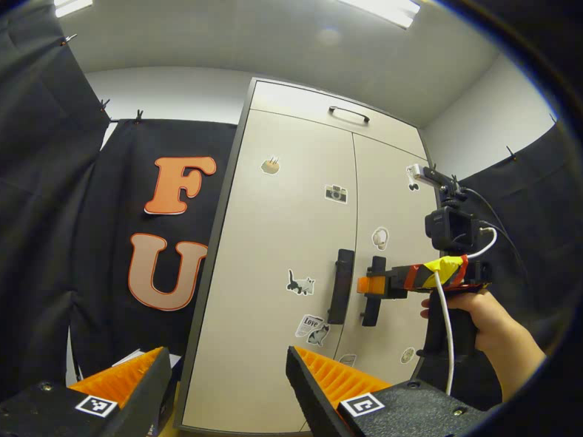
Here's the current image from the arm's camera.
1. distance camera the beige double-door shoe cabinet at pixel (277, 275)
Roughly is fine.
39 cm
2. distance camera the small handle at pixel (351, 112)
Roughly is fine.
59 cm
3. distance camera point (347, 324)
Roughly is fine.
40 cm
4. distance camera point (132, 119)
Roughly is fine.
98 cm
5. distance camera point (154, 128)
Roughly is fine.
100 cm
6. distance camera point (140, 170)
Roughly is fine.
89 cm
